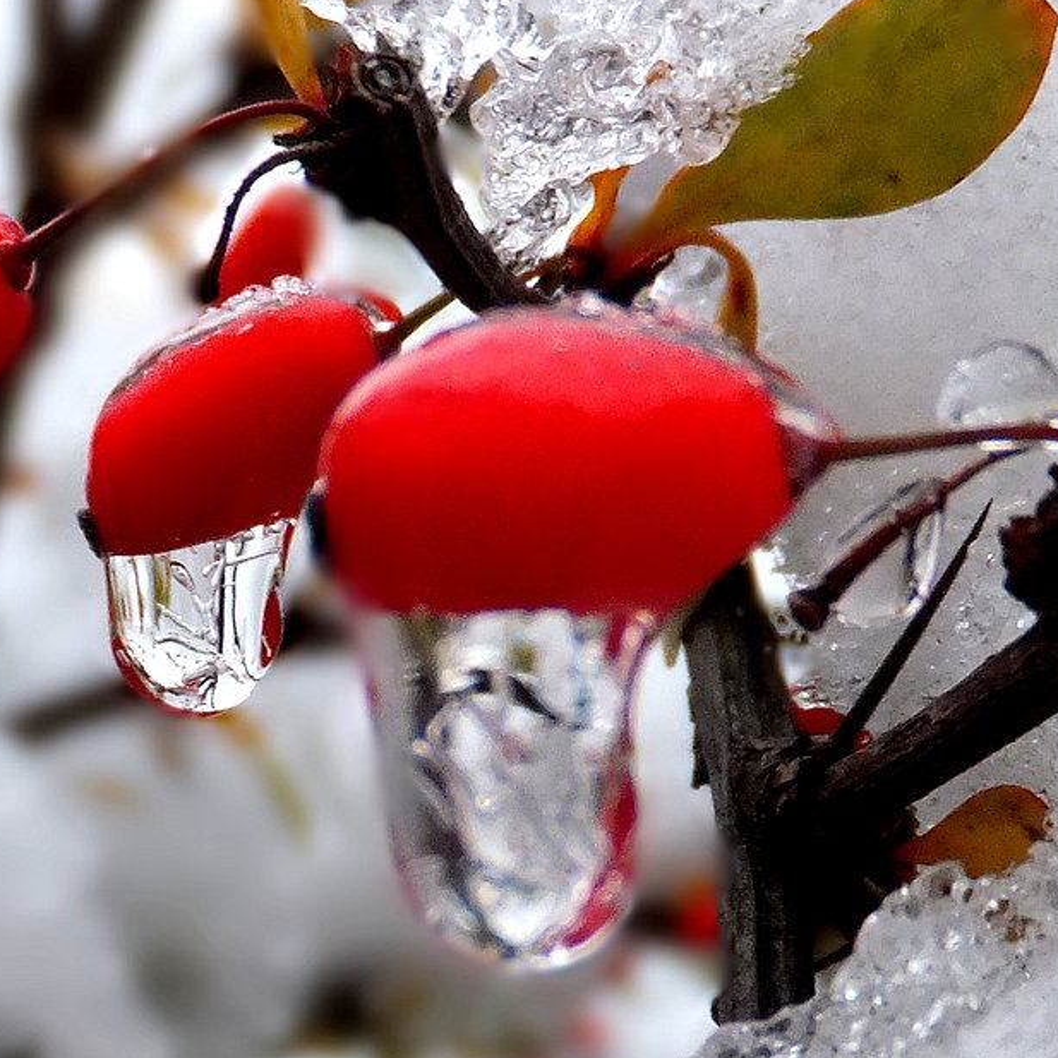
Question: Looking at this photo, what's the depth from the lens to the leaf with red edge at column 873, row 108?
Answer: About 5.7 centimetres.

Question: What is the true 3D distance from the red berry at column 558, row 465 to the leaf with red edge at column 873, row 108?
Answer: About 1.7 centimetres.

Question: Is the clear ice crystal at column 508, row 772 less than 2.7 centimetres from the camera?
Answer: No.

